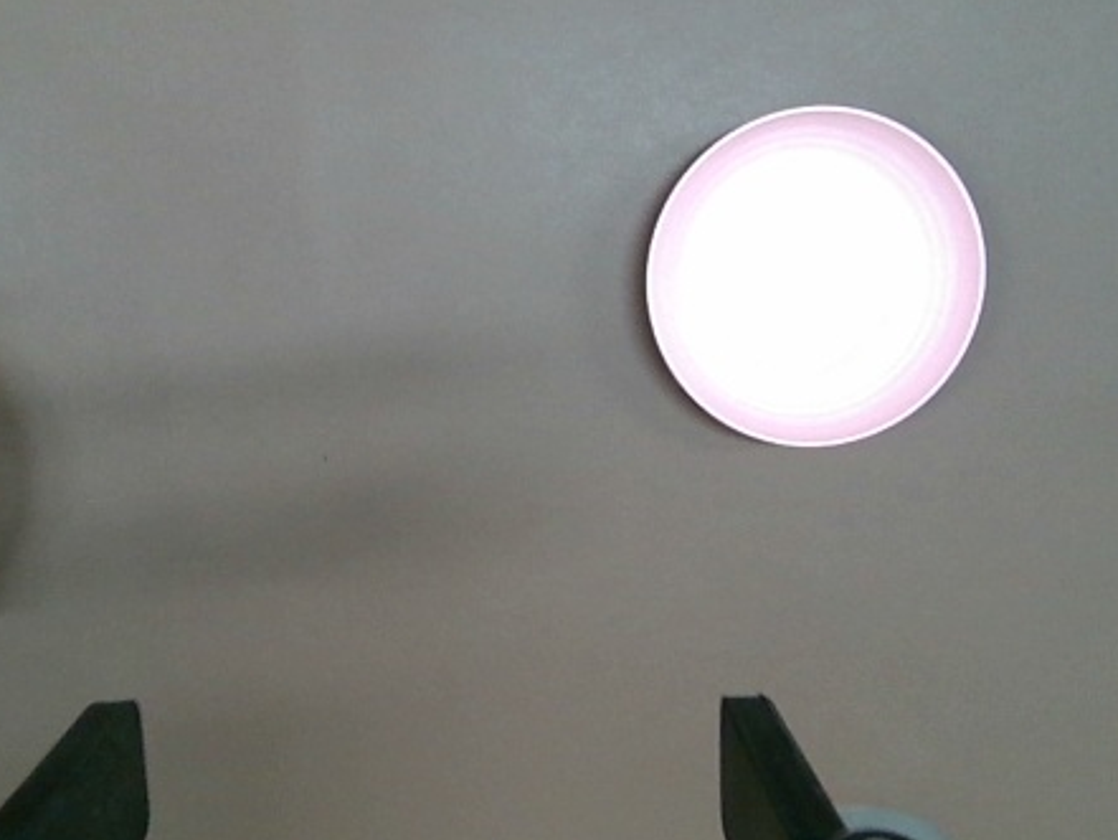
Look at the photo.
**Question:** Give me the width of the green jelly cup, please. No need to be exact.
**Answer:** Green jelly cup not found

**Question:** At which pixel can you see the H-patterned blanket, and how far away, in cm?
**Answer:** Not in the image

